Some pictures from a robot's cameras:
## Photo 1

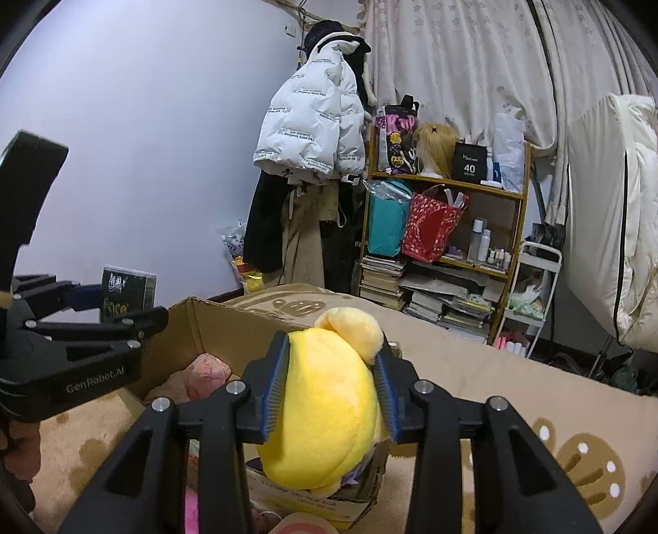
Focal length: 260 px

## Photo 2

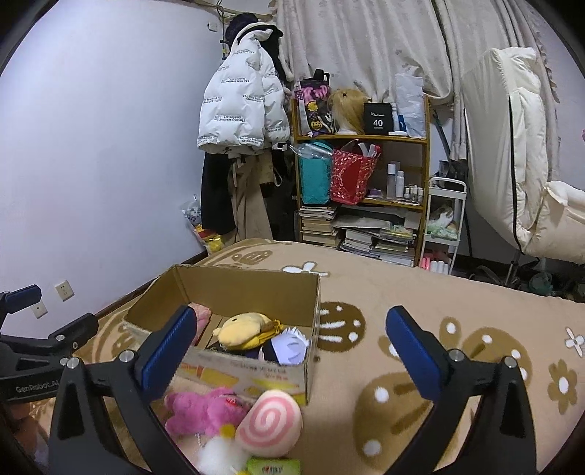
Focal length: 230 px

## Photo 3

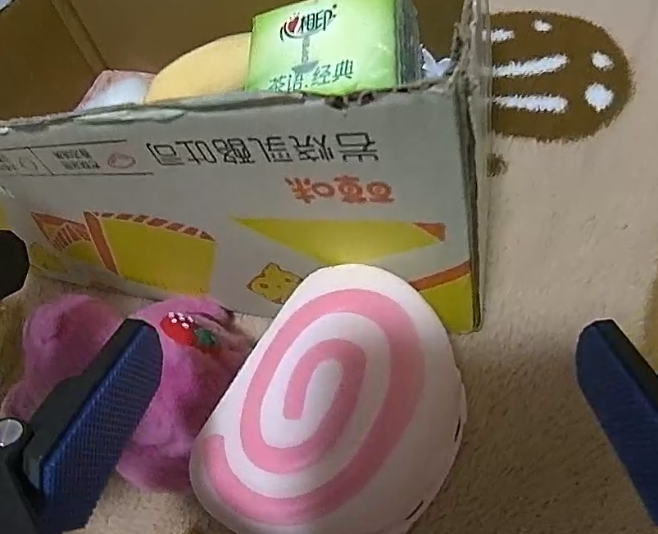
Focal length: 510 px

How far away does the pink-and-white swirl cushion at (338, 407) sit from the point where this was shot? About 11.9 centimeters.
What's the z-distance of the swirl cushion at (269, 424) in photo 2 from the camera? Approximately 17.1 centimeters.
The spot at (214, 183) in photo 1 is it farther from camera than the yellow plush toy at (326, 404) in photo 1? yes
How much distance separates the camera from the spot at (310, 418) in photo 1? 8.0 centimeters from the camera.
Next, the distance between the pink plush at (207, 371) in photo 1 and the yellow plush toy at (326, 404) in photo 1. They're about 24.4 centimeters apart.
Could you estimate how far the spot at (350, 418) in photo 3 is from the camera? I'd say 11.6 centimeters.
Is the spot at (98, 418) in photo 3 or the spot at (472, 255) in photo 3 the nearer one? The spot at (98, 418) in photo 3 is nearer the lens.
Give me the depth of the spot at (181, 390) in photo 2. Estimated at 24.3 centimeters.
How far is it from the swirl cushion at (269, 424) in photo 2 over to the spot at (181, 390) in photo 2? Approximately 15.7 centimeters.
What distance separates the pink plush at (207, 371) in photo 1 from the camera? Its depth is about 26.4 centimeters.
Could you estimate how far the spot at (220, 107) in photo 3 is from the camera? Roughly 9.7 centimeters from the viewpoint.
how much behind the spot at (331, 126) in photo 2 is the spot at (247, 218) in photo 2 20.6 centimeters behind.
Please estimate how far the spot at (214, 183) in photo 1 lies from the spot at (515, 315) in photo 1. 147.0 centimeters
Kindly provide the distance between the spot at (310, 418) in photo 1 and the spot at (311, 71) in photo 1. Somewhere around 116.4 centimeters.
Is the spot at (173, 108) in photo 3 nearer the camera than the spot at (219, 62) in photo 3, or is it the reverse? The closer one is the spot at (173, 108) in photo 3.
